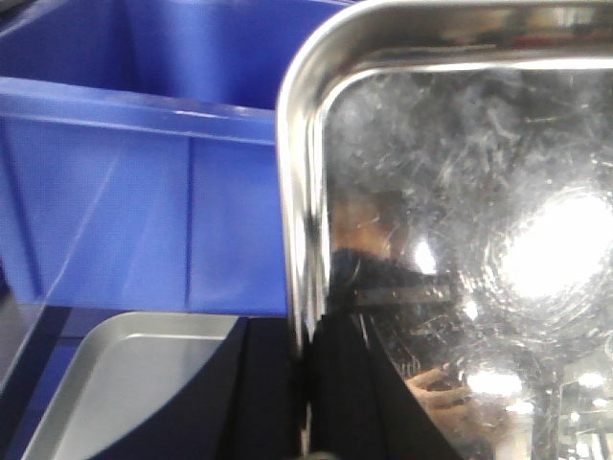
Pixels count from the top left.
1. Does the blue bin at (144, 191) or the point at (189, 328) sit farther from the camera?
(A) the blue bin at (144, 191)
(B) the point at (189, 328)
B
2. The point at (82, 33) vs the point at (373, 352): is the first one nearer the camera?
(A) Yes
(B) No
B
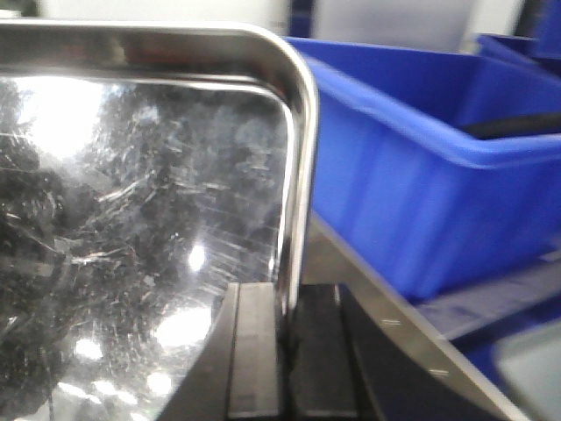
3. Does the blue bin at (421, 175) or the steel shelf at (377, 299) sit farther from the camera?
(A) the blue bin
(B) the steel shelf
B
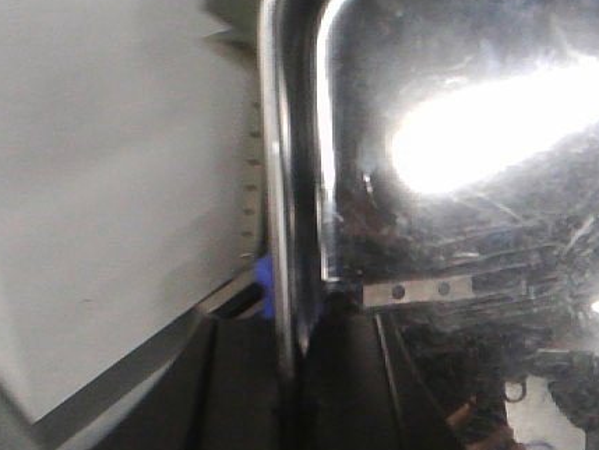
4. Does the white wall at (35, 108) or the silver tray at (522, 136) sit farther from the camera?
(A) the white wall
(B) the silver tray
A
